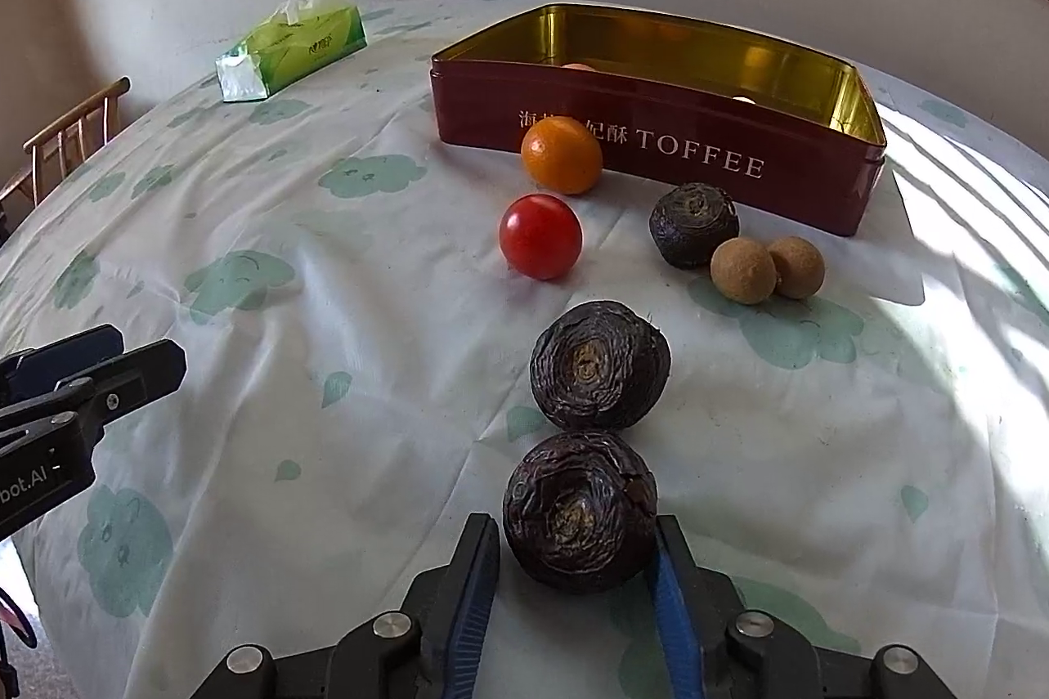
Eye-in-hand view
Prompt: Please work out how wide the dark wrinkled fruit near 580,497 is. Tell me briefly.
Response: I'd estimate 3.5 cm.

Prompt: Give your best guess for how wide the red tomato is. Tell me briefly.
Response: About 2.9 cm.

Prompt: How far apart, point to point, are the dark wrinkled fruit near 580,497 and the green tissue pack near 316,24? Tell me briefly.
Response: Close to 51.2 cm.

